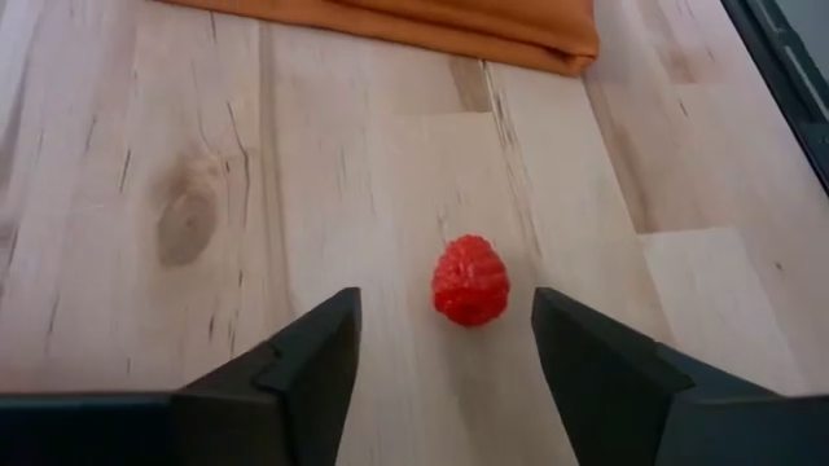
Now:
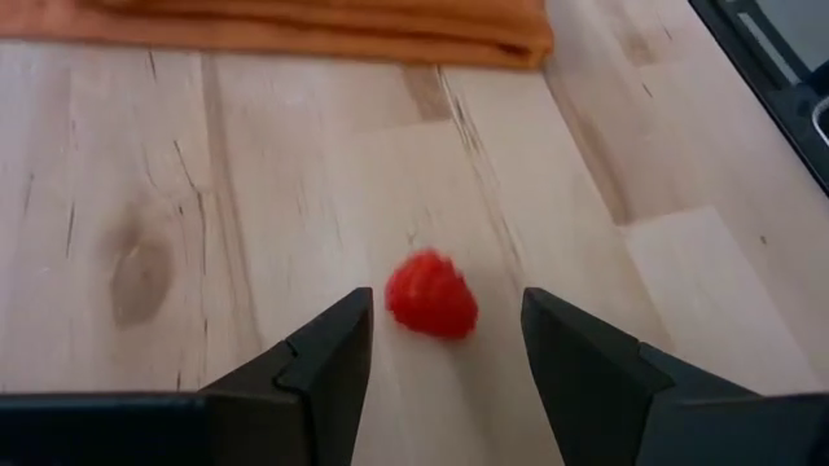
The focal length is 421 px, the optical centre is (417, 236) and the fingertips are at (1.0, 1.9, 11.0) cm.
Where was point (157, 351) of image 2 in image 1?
[194, 294]
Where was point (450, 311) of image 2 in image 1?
[479, 297]
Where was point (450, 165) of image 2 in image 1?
[484, 156]
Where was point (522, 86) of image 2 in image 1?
[562, 89]
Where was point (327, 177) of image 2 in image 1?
[366, 153]
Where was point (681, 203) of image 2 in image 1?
[703, 221]
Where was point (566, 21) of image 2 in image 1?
[611, 30]
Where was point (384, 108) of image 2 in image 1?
[427, 94]
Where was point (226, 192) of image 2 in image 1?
[271, 155]
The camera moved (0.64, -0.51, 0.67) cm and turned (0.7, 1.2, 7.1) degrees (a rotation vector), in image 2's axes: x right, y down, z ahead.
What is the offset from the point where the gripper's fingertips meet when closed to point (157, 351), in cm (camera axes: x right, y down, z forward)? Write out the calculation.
In image 1: (194, 294)
Lens distortion: small
Corrected for the turn = (194, 294) rotated by (-0.7, -1.2, -7.1) degrees = (191, 328)
Disparity in x = 191 - 157 = 34 px
Pixels from centre = 191 - 417 = -226 px
Depth = (focal length · move right - pixels from centre · move ahead) / disparity = (421 · 0.64 - (-226) · 0.67) / 34 = (269.44 - (-151.42)) / 34 = 420.86 / 34 = 12.4 cm
Right of the camera = (x - centre x) · depth / focal length = (157 - 417) · 12.4 / 421 = -7.7 cm
Down from the camera = (y - centre y) · depth / focal length = (351 - 236) · 12.4 / 421 = 3.4 cm
From the fingertips = (right, down, depth) - fingertips = (-7.7, 3.4, 12.4) - (1.0, 1.9, 11.0) = (-8.7, 1.5, 1.4) cm
Between the fingers? no
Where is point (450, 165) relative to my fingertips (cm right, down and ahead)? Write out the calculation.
In image 1: (484, 156)
Lens distortion: small
Corrected for the turn = (484, 156) rotated by (-0.7, -1.2, -7.1) degrees = (465, 154)
Disparity in x = 465 - 450 = 15 px
Pixels from centre = 465 - 417 = 48 px
Depth = (focal length · move right - pixels from centre · move ahead) / disparity = (421 · 0.64 - 48 · 0.67) / 15 = (269.44 - 32.16) / 15 = 237.28 / 15 = 15.8 cm
Right of the camera = (x - centre x) · depth / focal length = (450 - 417) · 15.8 / 421 = 1.2 cm
Down from the camera = (y - centre y) · depth / focal length = (165 - 236) · 15.8 / 421 = -2.7 cm
From the fingertips = (right, down, depth) - fingertips = (1.2, -2.7, 15.8) - (1.0, 1.9, 11.0) = (0.2, -4.6, 4.8) cm
Between the fingers? no
